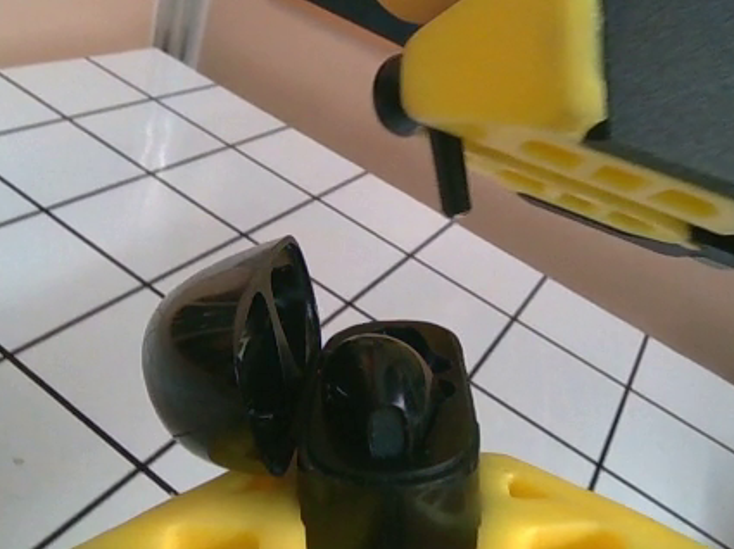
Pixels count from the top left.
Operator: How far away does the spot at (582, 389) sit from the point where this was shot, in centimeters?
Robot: It's 50.5 centimeters away.
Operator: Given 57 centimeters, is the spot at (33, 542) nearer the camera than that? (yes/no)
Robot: yes
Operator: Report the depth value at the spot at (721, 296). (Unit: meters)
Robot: 0.619 meters from the camera.
